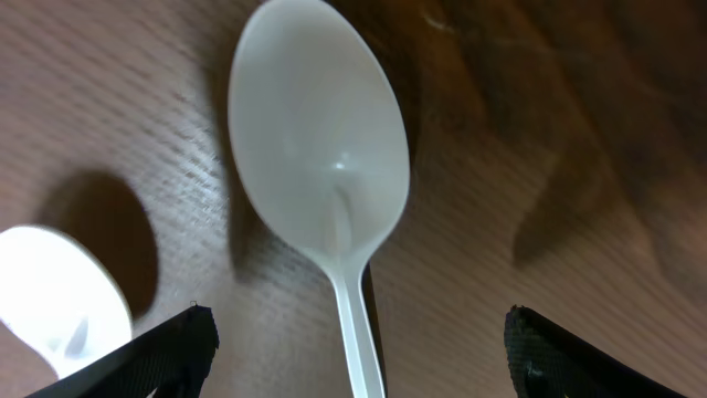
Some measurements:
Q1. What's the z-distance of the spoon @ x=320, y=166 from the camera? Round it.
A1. 3 in

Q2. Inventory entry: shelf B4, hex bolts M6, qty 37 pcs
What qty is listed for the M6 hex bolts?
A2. The listed quantity is 37 pcs.

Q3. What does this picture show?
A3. A wrist camera view of two white spoons on a brown wood-grain surface, with two black gripper fingers at the bottom edge.

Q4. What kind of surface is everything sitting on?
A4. It's a brown surface with a wood-grain look.

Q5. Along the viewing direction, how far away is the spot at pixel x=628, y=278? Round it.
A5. 4 in

